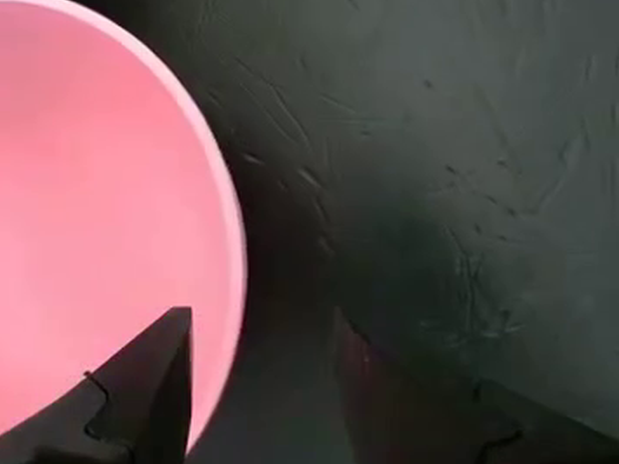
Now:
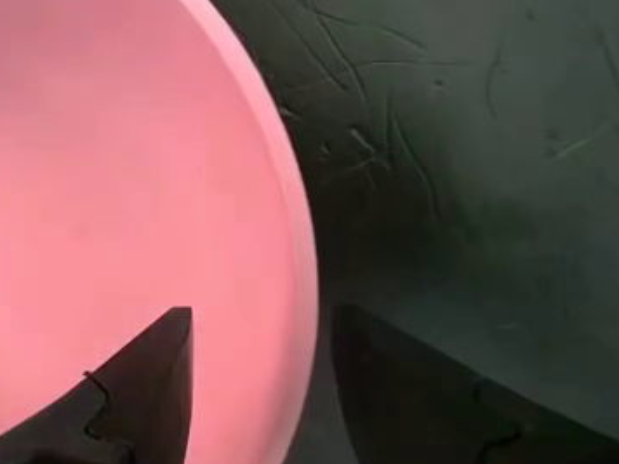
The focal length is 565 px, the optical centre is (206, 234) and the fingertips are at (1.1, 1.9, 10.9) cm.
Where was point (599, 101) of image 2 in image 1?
[483, 143]
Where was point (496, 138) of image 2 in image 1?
[410, 173]
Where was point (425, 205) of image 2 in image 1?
[361, 226]
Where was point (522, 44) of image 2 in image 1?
[424, 102]
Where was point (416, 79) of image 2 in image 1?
[347, 131]
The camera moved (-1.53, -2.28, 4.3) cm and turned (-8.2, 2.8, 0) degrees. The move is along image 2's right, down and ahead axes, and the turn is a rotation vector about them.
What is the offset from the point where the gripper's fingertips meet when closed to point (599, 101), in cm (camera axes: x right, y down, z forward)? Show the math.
Match in image 1: (483, 143)
Lens distortion: small
With the camera's turn undone = (483, 143) rotated by (8.2, -2.8, 0) degrees = (458, 61)
Parallax in x = 458 - 599 = -141 px
Pixels from centre = 458 - 206 = 252 px
Depth = (focal length * move right - pixels from centre * move ahead) / parallax = (565 * (-1.53) - 252 * 4.3) / (-141) = (-864.45 - 1083.6) / (-141) = -1948.05 / (-141) = 13.8 cm
Right of the camera = (x - centre x) * depth / focal length = (599 - 206) * 13.8 / 565 = 9.6 cm
Down from the camera = (y - centre y) * depth / focal length = (101 - 234) * 13.8 / 565 = -3.2 cm
From the fingertips = (right, down, depth) - fingertips = (9.6, -3.2, 13.8) - (1.1, 1.9, 10.9) = (8.5, -5.1, 2.9) cm
Between the fingers? no
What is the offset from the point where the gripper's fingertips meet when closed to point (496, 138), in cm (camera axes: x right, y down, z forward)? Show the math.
Match in image 1: (410, 173)
Lens distortion: small
With the camera's turn undone = (410, 173) rotated by (8.2, -2.8, 0) degrees = (384, 91)
Parallax in x = 384 - 496 = -112 px
Pixels from centre = 384 - 206 = 178 px
Depth = (focal length * move right - pixels from centre * move ahead) / parallax = (565 * (-1.53) - 178 * 4.3) / (-112) = (-864.45 - 765.4) / (-112) = -1629.85 / (-112) = 14.6 cm
Right of the camera = (x - centre x) * depth / focal length = (496 - 206) * 14.6 / 565 = 7.5 cm
Down from the camera = (y - centre y) * depth / focal length = (138 - 234) * 14.6 / 565 = -2.5 cm
From the fingertips = (right, down, depth) - fingertips = (7.5, -2.5, 14.6) - (1.1, 1.9, 10.9) = (6.4, -4.4, 3.7) cm
Between the fingers? no
